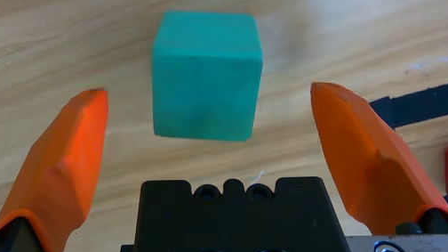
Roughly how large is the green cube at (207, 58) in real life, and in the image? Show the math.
Real span ≈ 5.5 cm
Edges: (204, 139), (209, 12)
Span in pixels = √((209 - 204)² + (139 - 12)²) = 127 px
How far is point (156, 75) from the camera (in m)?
0.130
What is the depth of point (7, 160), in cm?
21.8
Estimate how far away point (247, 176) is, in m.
0.210
